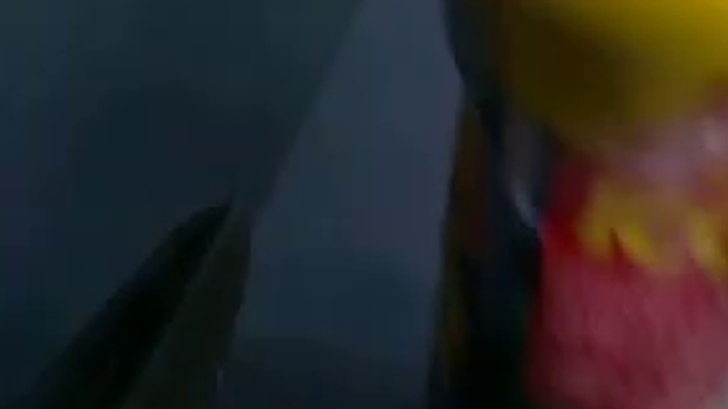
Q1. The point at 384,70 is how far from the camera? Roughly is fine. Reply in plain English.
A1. The camera's distance to the point at 384,70 comes out to 35 cm.

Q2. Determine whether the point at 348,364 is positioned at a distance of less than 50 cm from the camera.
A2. Yes.

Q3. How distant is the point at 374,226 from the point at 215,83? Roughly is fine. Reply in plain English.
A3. Taking depth into account, the point at 215,83 and the point at 374,226 are 9 cm apart.

